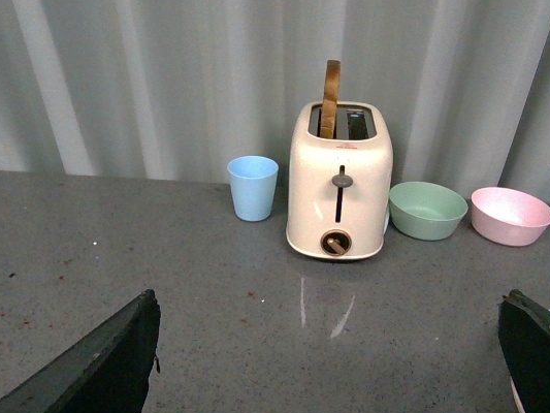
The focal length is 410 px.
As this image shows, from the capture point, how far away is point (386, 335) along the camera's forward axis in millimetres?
451

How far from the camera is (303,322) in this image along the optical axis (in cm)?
46.6

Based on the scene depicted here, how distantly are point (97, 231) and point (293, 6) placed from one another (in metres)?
0.449

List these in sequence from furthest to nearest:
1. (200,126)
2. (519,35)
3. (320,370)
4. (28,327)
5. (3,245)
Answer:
(200,126), (3,245), (519,35), (28,327), (320,370)

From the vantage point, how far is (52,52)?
664 millimetres

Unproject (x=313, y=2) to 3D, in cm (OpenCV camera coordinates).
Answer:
(5.6, -29.5, 60.1)

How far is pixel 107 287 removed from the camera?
1.708 feet

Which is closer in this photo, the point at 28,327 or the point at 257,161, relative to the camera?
the point at 28,327

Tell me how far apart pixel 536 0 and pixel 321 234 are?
1.362 feet

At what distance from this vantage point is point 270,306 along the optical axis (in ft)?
1.607

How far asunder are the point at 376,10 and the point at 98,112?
498mm

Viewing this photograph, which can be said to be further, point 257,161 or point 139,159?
point 139,159

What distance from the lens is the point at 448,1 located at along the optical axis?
0.560 m

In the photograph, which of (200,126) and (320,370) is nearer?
(320,370)

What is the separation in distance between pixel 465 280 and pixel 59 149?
72.6 centimetres

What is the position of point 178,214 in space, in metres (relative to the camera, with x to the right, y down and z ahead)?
(-0.157, 0.013, 0.675)

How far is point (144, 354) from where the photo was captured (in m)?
0.091

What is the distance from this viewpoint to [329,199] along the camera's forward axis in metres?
0.502

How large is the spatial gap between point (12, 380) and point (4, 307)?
121 mm

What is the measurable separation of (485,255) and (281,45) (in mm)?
445

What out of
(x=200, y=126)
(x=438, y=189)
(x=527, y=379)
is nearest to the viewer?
(x=527, y=379)

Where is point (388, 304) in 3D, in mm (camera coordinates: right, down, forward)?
(139, 119, 495)

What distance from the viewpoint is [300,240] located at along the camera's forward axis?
0.549m
